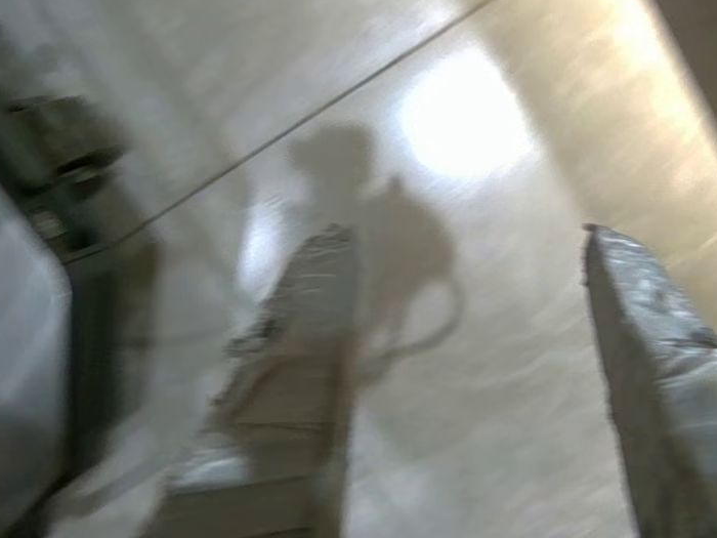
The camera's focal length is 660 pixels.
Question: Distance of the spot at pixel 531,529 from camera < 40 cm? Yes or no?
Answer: No

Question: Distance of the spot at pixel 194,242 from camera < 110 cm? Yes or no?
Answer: Yes

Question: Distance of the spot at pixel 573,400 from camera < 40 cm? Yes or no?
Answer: No

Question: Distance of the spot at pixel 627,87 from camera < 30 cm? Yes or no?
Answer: No

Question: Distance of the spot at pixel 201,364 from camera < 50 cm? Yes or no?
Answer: No

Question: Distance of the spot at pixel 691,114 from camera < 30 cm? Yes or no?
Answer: No

